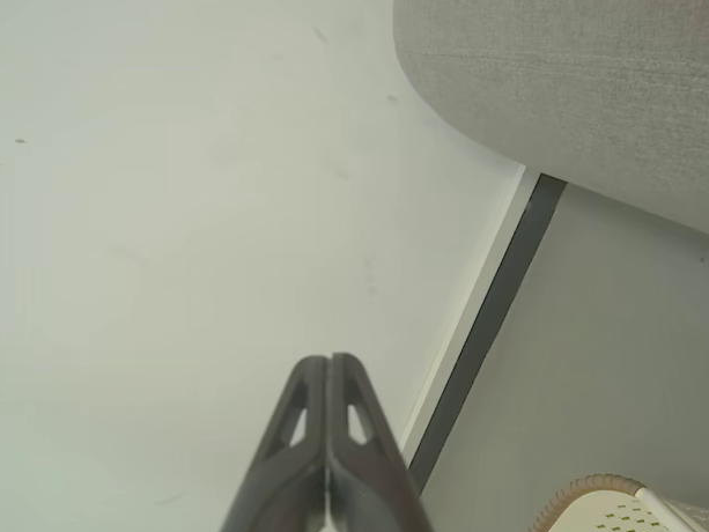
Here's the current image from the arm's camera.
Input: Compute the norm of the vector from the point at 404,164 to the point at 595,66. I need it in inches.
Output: ~16.1 inches.
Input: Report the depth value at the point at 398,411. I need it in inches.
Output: ~29.4 inches.
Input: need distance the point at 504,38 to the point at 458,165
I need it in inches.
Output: ~14.6 inches.
